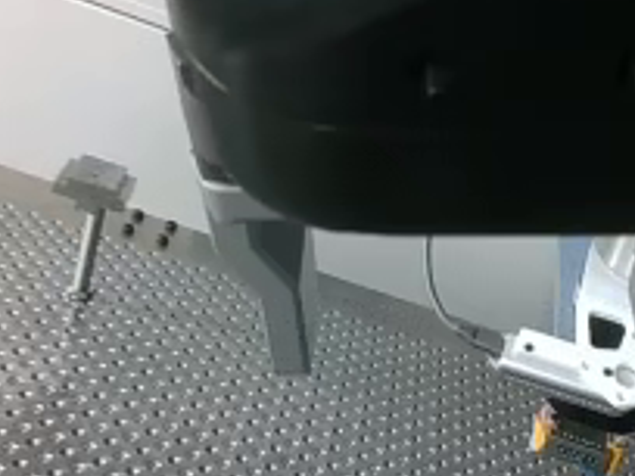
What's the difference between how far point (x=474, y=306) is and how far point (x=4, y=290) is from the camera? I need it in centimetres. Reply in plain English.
Behind point (x=4, y=290), at a greater camera distance, sits point (x=474, y=306), by 71.1 centimetres.
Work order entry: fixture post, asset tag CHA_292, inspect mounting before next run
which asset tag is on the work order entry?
CHA_292
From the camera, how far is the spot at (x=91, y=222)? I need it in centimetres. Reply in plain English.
The depth of the spot at (x=91, y=222) is 69.2 centimetres.
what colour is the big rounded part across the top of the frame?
It's black.
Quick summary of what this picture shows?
A wrist-camera view with a gripper finger over a work surface, a block on a post to the left and some white hardware with a cable on the right.
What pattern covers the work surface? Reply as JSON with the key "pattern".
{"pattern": "regular grid of small holes"}
